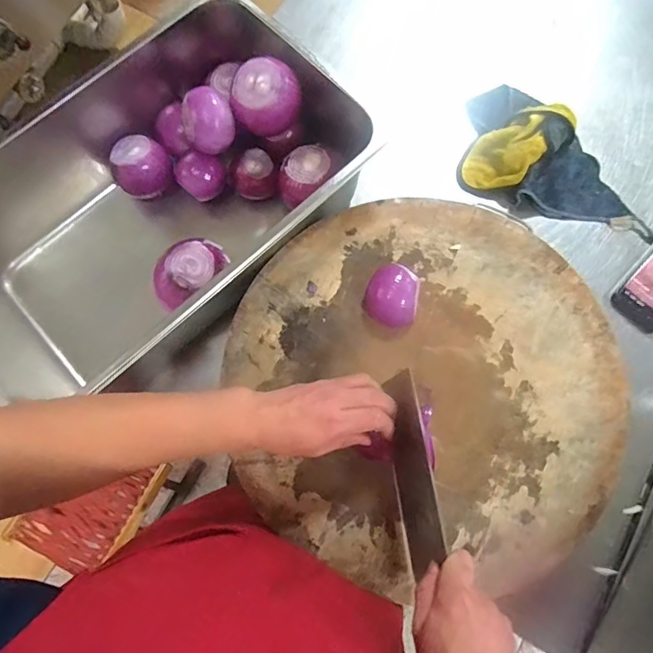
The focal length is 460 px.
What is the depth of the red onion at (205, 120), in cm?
59.8
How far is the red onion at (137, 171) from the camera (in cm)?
65.5
